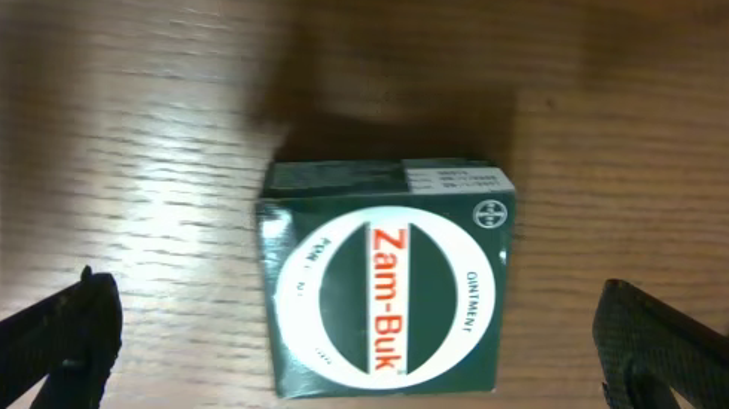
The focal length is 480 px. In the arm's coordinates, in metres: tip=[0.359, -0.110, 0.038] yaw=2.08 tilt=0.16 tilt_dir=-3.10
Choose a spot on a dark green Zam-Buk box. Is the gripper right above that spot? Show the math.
Dark green Zam-Buk box: pixel (384, 231)
Going straight down, the gripper lands at: (348, 252)
Offset right in the picture ≈ 0.009 m
Offset up in the picture ≈ 0.005 m
Picture right, in the arm's axes = (cos(yaw), sin(yaw)) = (cos(2.08), sin(2.08)) = (-0.487, 0.873)
Picture up, in the arm's axes = (-sin(yaw), cos(yaw)) = (-0.873, -0.487)
Move = offset right × picture right + offset up × picture up = 0.009 × (-0.487, 0.873) + 0.005 × (-0.873, -0.487) = (-0.009, 0.005) m
New position = tip + move = (0.359, -0.110) + (-0.009, 0.005) = (0.350, -0.105) m
Length of the move = √((-0.009)² + 0.005²) = 0.010 m
Lined up (within 0.02 m)? 0.010 < 0.02, so yes
